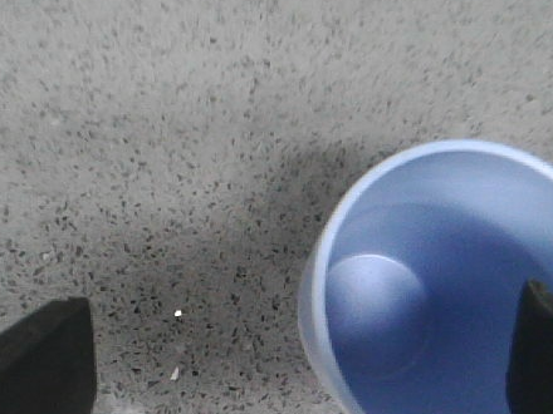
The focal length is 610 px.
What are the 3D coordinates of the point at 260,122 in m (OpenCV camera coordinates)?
(-0.006, -0.035, 0.254)

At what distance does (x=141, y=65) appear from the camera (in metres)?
0.255

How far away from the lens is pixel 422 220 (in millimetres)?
209

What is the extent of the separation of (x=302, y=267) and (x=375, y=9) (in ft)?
0.393

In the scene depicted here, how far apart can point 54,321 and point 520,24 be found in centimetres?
25.3

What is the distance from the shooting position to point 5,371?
7.9 centimetres

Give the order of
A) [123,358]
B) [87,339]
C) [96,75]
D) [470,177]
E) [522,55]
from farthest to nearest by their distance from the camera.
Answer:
[522,55] → [96,75] → [123,358] → [470,177] → [87,339]

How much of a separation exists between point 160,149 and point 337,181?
7.3 cm

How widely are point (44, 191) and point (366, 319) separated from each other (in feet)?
0.438

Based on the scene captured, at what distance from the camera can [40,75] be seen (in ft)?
0.820

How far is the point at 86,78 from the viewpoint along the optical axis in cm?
25.1

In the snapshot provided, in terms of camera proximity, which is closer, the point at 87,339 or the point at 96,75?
the point at 87,339

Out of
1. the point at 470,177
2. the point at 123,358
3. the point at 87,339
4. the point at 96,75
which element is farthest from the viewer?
the point at 96,75

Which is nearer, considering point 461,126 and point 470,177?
point 470,177

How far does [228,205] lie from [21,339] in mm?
161

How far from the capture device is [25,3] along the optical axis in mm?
256

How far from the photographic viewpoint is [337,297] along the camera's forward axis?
0.242 metres

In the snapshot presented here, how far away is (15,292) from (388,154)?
6.07 inches

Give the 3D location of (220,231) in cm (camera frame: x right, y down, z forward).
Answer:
(-2.2, 1.0, 24.4)

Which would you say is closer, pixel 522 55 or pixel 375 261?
pixel 375 261

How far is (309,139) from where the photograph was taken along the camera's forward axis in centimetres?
25.5

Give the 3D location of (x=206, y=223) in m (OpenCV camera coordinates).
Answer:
(-0.027, 0.007, 0.244)

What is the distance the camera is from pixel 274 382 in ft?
0.768
